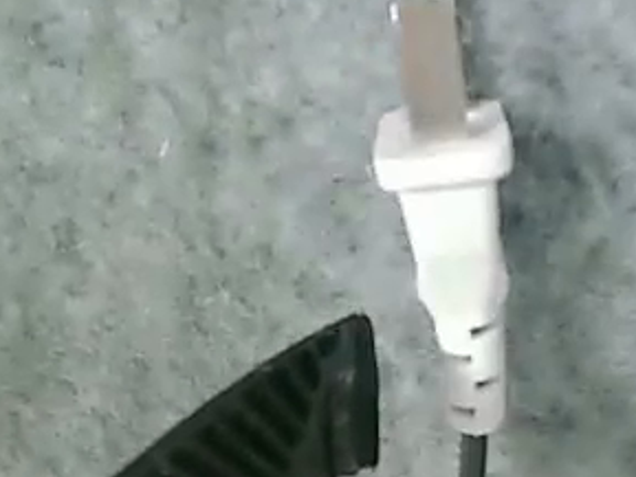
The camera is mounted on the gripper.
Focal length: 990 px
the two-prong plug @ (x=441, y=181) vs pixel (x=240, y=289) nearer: two-prong plug @ (x=441, y=181)
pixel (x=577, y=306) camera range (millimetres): 124
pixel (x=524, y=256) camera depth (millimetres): 124
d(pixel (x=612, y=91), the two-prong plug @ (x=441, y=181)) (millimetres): 22
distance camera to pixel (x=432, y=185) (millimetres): 113
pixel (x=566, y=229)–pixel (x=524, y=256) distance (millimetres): 7
